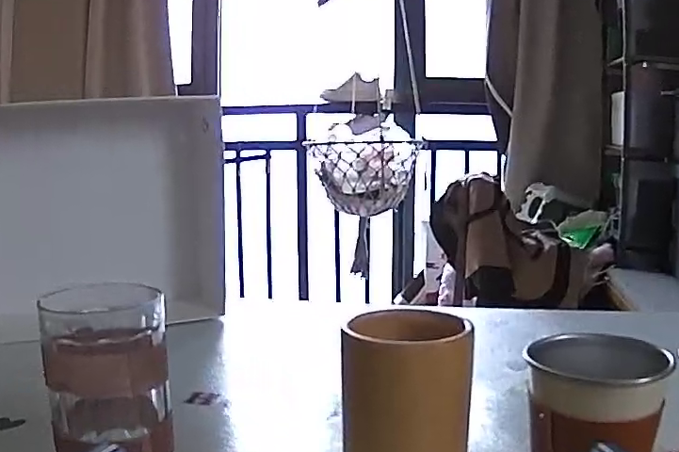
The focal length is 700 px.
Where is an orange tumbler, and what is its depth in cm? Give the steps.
Position in the image: (405, 424)
Endpoints: (343, 429), (468, 429)
Size in the image = 468 - 343 = 125 px
Actual size: about 6.5 cm
Distance = focal length * actual size / size in the image = 700 * 6.5 / 125 = 36.4 cm
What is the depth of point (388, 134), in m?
2.172
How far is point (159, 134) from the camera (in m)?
0.832
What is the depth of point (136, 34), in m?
2.712
